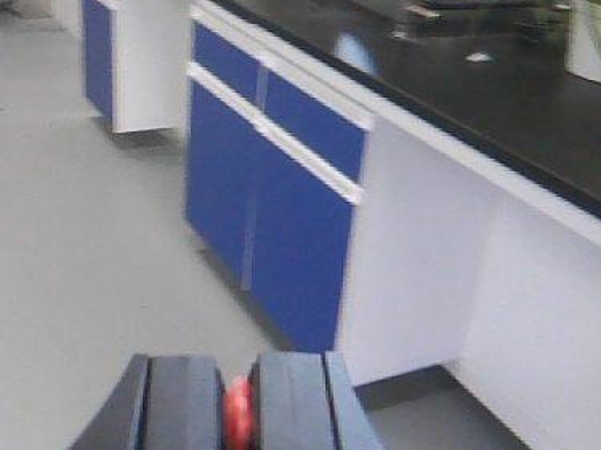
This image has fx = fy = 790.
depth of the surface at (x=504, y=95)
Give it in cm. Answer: Approx. 125.5 cm.
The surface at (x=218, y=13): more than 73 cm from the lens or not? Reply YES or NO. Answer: YES.
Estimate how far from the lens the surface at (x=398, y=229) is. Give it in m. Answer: Approx. 1.496 m.
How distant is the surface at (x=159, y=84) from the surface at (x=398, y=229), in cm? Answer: Approx. 142.1 cm.
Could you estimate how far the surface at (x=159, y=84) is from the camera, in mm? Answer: Approx. 2656 mm.
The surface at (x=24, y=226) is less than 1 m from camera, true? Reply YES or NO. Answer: NO.
